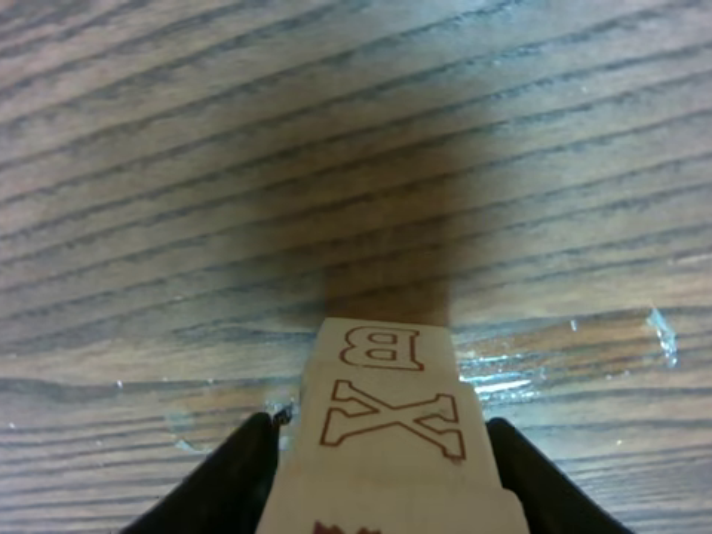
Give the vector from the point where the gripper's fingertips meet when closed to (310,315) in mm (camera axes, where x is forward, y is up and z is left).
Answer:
(25, 23, 18)

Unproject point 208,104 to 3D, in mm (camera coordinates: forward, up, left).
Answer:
(107, 35, 32)

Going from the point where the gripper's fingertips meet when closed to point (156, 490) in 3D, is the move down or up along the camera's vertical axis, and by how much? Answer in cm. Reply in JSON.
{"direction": "down", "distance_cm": 2.9}

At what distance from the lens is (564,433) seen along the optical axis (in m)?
0.122

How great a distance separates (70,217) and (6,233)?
0.017 meters

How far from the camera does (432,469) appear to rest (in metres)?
0.065

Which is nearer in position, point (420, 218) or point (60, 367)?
point (420, 218)

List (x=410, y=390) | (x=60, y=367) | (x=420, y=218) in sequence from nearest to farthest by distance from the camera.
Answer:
(x=410, y=390)
(x=420, y=218)
(x=60, y=367)

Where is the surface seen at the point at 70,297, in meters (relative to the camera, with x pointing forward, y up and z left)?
(0.124, -0.008, 0.070)

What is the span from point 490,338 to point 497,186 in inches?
1.47

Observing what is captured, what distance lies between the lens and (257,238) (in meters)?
0.115

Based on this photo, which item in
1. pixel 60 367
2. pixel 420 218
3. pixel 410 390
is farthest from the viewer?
pixel 60 367

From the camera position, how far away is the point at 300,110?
0.345 ft

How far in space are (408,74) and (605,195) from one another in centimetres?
5.1

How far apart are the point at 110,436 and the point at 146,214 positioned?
65 mm

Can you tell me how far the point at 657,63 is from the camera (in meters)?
0.094

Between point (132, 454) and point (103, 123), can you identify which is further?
point (132, 454)

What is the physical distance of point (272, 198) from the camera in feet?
0.366

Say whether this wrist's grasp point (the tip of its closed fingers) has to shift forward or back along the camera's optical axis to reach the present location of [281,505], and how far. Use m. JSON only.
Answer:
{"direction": "back", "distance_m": 0.033}

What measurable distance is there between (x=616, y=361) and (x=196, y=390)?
107mm

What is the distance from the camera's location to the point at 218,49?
4.06 inches

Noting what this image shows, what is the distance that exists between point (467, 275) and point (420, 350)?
2.3cm

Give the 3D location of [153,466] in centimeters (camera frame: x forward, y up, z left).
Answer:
(13.8, -5.5, 5.6)

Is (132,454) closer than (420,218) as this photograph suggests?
No

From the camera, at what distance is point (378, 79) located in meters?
0.101

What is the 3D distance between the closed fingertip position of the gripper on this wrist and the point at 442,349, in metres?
0.022

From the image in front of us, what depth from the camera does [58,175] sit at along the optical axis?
0.115m
